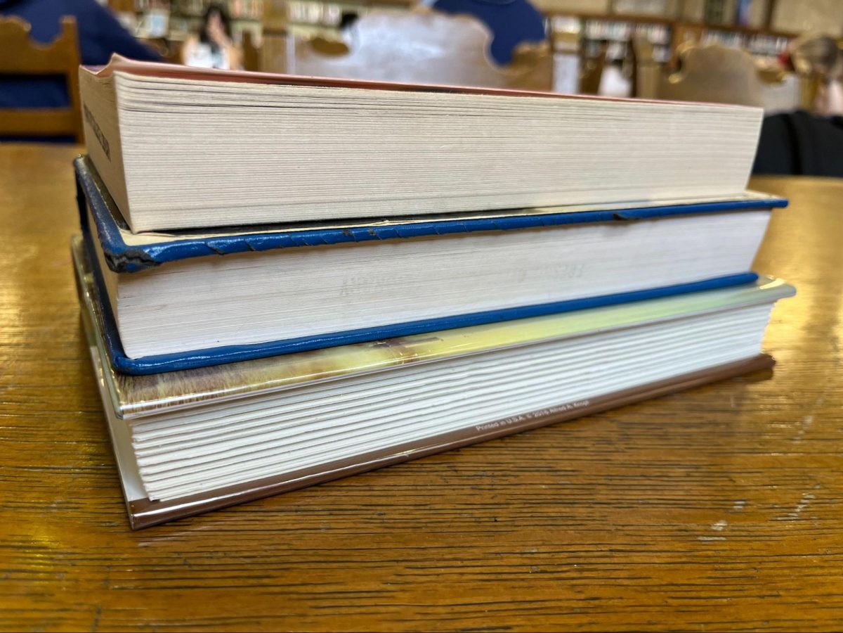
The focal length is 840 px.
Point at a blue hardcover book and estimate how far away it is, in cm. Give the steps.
Location: (393, 273)
Edge pixels: (100, 299), (758, 243)
Size in the image = sqrt((758 - 100)**2 + (299 - 243)**2) = 660 px
Real size ~ 22.2 cm
Depth = focal length * real size / size in the image = 840 * 22.2 / 660 = 28.3 cm
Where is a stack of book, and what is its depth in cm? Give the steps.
Location: (396, 271)
Edge pixels: (83, 296), (760, 235)
Size in the image = sqrt((760 - 83)**2 + (296 - 235)**2) = 680 px
Real size ~ 22.7 cm
Depth = focal length * real size / size in the image = 840 * 22.7 / 680 = 28.0 cm
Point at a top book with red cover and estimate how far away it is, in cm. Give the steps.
Location: (388, 148)
Edge pixels: (85, 138), (753, 152)
Size in the image = sqrt((753 - 85)**2 + (152 - 138)**2) = 668 px
Real size ~ 21.1 cm
Depth = focal length * real size / size in the image = 840 * 21.1 / 668 = 26.5 cm
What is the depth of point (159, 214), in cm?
24.2
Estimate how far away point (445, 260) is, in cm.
29.1
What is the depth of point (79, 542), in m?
0.25
